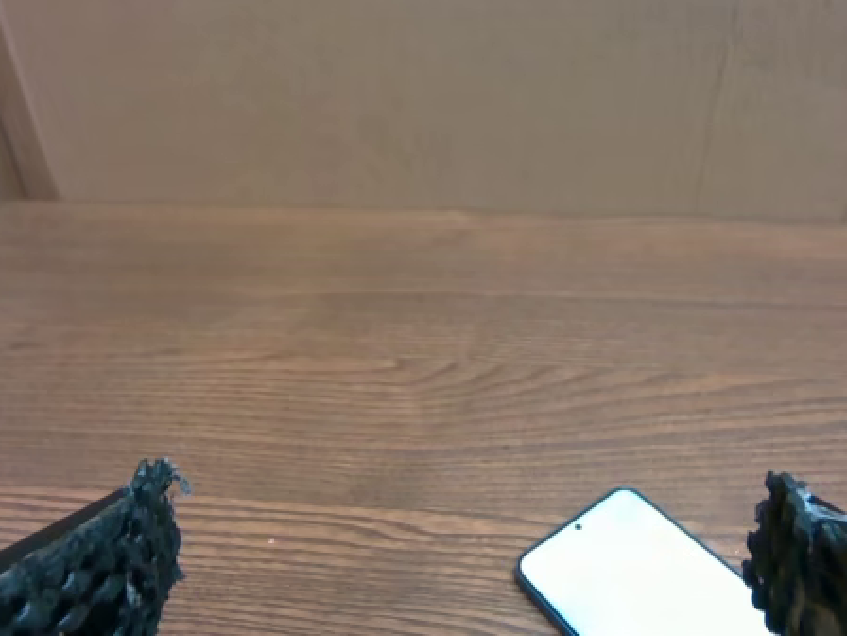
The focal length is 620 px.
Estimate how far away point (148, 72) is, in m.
0.586
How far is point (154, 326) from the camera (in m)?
0.445
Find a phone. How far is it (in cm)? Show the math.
Position in the image: (619, 576)
Edges: (518, 562), (723, 562)
Size in pixels = 723 - 518 = 205 px
True size ~ 8.9 cm
Depth = focal length * true size / size in pixels = 620 * 8.9 / 205 = 26.9 cm
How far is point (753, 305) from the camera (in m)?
0.463
